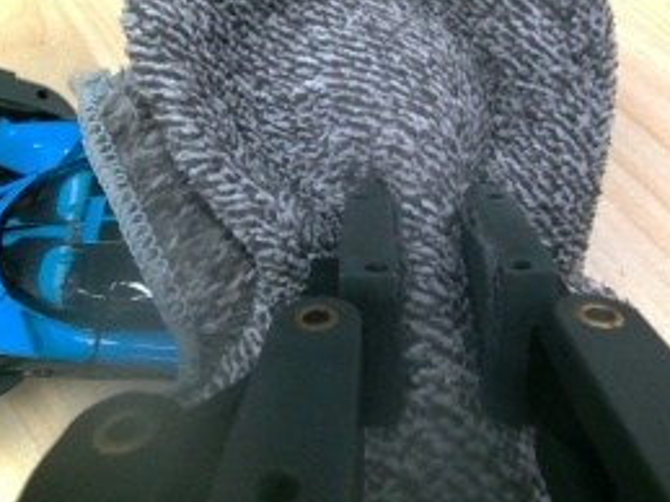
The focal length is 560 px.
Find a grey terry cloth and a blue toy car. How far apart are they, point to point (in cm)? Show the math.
Grey terry cloth: at (384, 50), depth ≈ 9.6 cm
Blue toy car: at (21, 291), depth ≈ 13.5 cm
Gap across the image ≈ 9.9 cm
Depth gap = 13.5 - 9.6 = 3.9 cm
Straight-line distance = sqrt(gap across the image^2 + depth gap^2) = sqrt(9.9^2 + 3.9^2) = 10.6 cm
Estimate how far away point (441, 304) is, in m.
0.084
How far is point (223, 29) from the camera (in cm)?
9.3
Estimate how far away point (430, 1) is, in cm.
9.6
